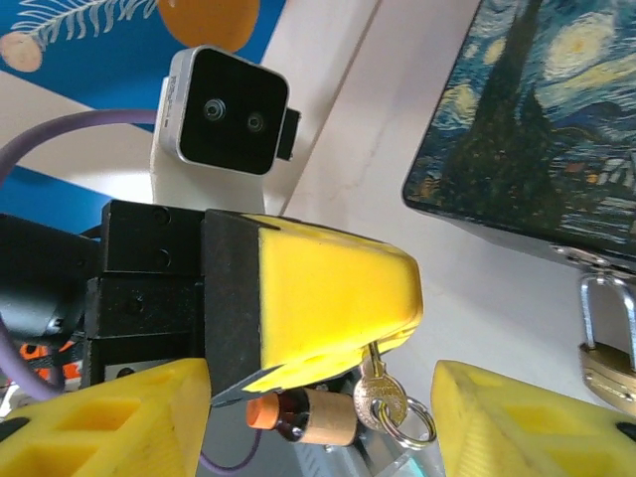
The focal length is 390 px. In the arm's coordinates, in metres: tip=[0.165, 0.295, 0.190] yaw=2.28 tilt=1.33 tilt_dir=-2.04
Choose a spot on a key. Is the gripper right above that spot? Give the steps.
Key: at (376, 390)
Going straight down, the gripper lands at: (321, 378)
Gap right in the image ≈ 0.003 m
Gap up in the image ≈ -0.001 m
Image right, in the arm's axes = (cos(yaw), sin(yaw)) = (cos(2.28), sin(2.28)) = (-0.651, 0.759)
Image up, in the arm's axes = (-sin(yaw), cos(yaw)) = (-0.759, -0.651)
Move = gap right × image right + gap up × image up = 0.003 × (-0.651, 0.759) + (-0.001) × (-0.759, -0.651) = (-0.001, 0.003) m
Target = tip + move = (0.165, 0.295) + (-0.001, 0.003) = (0.164, 0.298) m
Length of the move = √((-0.001)² + 0.003²) = 0.003 m
Lined up (within 0.02 m)? 0.003 < 0.02, so yes
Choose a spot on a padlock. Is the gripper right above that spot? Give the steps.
Padlock: at (608, 343)
Going straight down, the gripper lands at: (321, 378)
Gap right in the image ≈ -0.004 m
Gap up in the image ≈ 0.049 m
Image right, in the arm's axes = (cos(yaw), sin(yaw)) = (cos(2.28), sin(2.28)) = (-0.651, 0.759)
Image up, in the arm's axes = (-sin(yaw), cos(yaw)) = (-0.759, -0.651)
Move = gap right × image right + gap up × image up = -0.004 × (-0.651, 0.759) + 0.049 × (-0.759, -0.651) = (-0.035, -0.035) m
Target = tip + move = (0.165, 0.295) + (-0.035, -0.035) = (0.130, 0.260) m
Length of the move = √((-0.035)² + (-0.035)²) = 0.049 m
Lined up (within 0.02 m)? 0.049 ≥ 0.02, so no
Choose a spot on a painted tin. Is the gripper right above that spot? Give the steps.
Painted tin: at (537, 129)
Going straight down, the gripper lands at: (321, 378)
Gap right in the image ≈ 0.038 m
Gap up in the image ≈ 0.120 m
Image right, in the arm's axes = (cos(yaw), sin(yaw)) = (cos(2.28), sin(2.28)) = (-0.651, 0.759)
Image up, in the arm's axes = (-sin(yaw), cos(yaw)) = (-0.759, -0.651)
Move = gap right × image right + gap up × image up = 0.038 × (-0.651, 0.759) + 0.120 × (-0.759, -0.651) = (-0.116, -0.049) m
Target = tip + move = (0.165, 0.295) + (-0.116, -0.049) = (0.049, 0.246) m
Length of the move = √((-0.116)² + (-0.049)²) = 0.126 m
Lined up (within 0.02 m)? 0.126 ≥ 0.02, so no
